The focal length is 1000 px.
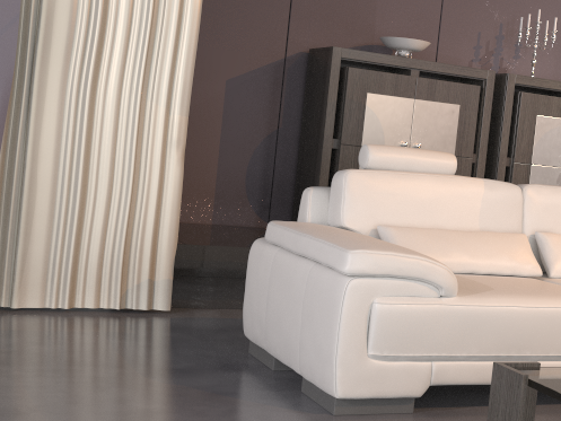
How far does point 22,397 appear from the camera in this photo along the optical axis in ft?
10.1

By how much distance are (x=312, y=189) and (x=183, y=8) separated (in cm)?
115

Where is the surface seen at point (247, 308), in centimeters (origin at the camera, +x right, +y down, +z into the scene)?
(-12, 37, 387)

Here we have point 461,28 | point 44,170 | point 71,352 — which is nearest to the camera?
point 71,352

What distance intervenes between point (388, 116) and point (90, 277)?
2057 mm

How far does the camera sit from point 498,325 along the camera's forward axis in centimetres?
325

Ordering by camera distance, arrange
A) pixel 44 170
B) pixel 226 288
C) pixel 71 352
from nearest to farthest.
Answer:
pixel 71 352, pixel 44 170, pixel 226 288

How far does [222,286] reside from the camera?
483 centimetres

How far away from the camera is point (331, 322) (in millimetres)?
3122

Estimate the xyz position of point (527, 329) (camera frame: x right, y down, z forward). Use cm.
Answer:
(83, 40, 329)

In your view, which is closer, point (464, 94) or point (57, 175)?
point (57, 175)

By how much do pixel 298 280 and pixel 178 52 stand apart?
1.53 meters

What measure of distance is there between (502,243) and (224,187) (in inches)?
91.6

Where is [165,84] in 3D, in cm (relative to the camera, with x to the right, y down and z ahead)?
(-50, -56, 448)

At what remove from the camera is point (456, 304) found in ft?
10.5

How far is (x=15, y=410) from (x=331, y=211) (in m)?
1.41

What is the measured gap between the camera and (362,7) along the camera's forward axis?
601 cm

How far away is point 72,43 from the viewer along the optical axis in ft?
14.2

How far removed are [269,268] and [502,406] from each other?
1.21 m

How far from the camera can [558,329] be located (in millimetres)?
3333

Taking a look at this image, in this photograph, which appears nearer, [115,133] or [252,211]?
[115,133]

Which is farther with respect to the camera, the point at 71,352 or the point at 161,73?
the point at 161,73

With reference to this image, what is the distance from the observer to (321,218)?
3.88m
